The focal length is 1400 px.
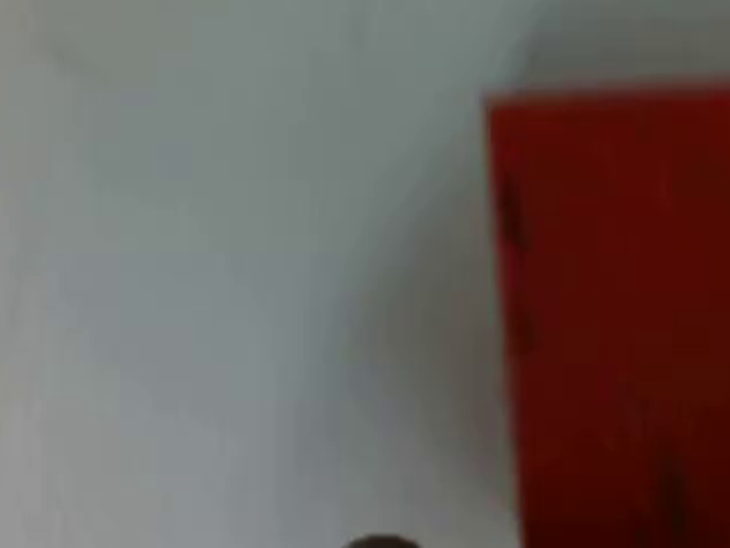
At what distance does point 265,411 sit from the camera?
172mm

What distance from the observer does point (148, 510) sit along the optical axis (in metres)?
0.174

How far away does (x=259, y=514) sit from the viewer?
171 millimetres

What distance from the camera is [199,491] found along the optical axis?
0.563 feet
